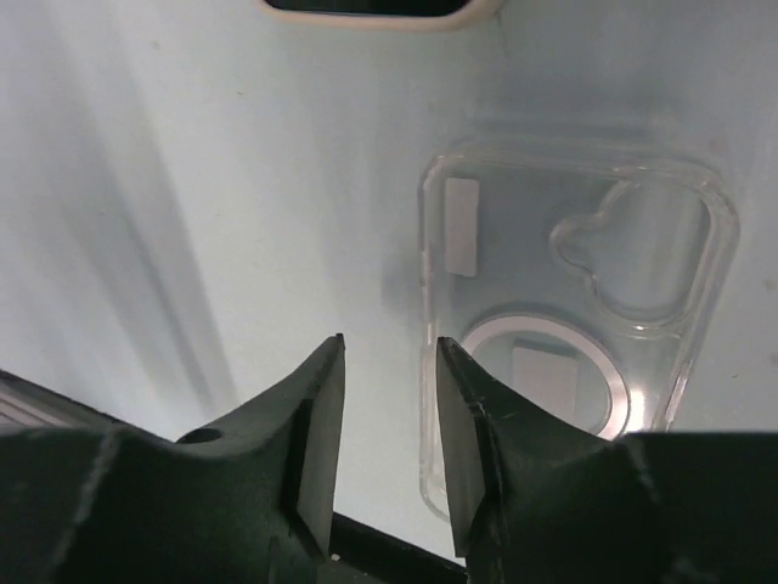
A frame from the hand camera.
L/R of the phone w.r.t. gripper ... Right
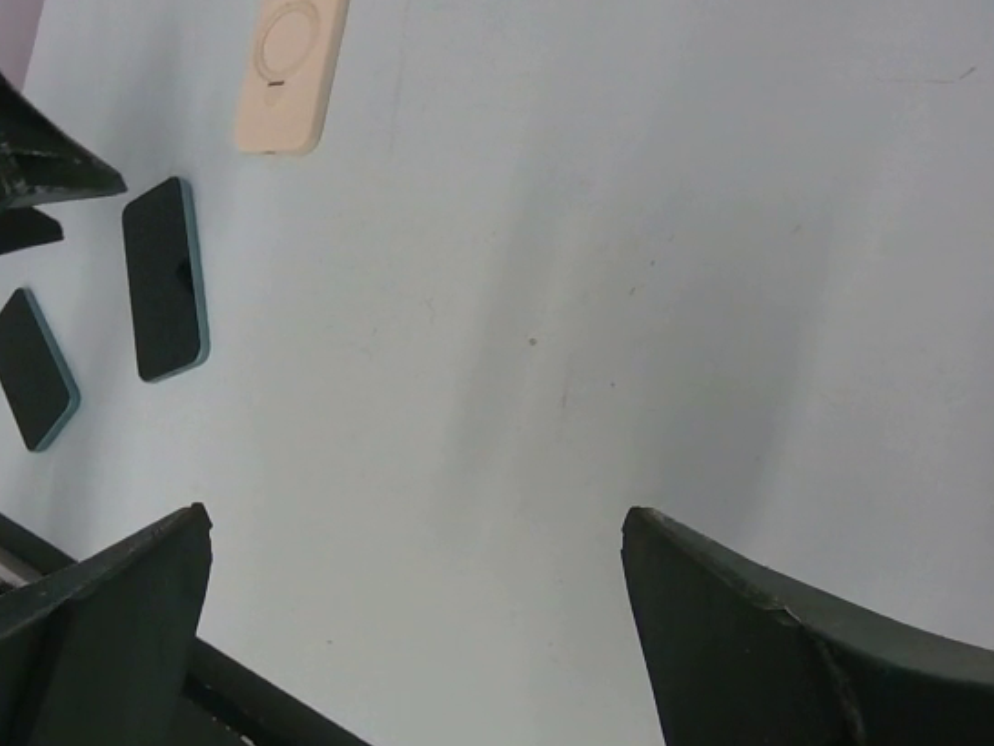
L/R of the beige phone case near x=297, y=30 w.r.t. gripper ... Left
